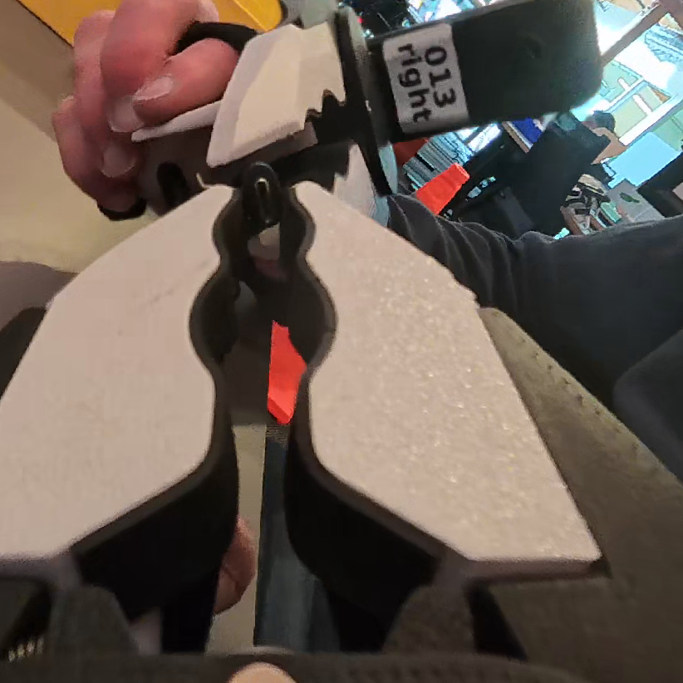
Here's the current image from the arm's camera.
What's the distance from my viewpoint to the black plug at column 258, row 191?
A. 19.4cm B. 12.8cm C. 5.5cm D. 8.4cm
B. 12.8cm
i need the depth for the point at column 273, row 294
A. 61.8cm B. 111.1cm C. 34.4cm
C. 34.4cm
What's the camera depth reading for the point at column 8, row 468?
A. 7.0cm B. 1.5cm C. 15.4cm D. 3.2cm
A. 7.0cm
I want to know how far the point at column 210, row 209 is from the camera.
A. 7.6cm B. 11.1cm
B. 11.1cm
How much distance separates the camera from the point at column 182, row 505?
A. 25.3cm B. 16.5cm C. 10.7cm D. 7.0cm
D. 7.0cm
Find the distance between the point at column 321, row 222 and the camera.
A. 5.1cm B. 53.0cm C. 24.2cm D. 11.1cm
D. 11.1cm
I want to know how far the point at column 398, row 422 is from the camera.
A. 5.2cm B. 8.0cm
B. 8.0cm
